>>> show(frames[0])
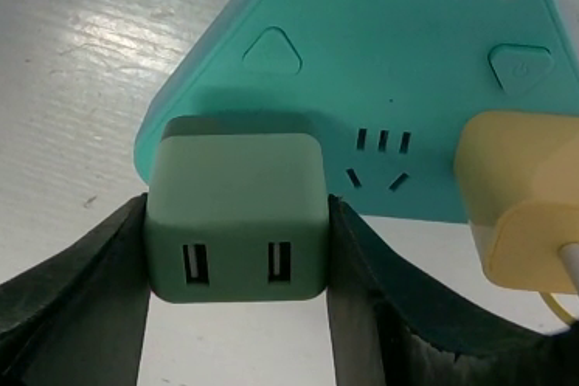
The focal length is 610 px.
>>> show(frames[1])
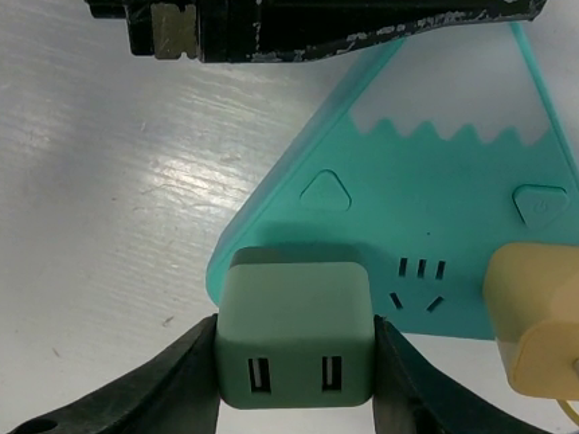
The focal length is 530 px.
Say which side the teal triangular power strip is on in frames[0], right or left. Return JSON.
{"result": "right"}

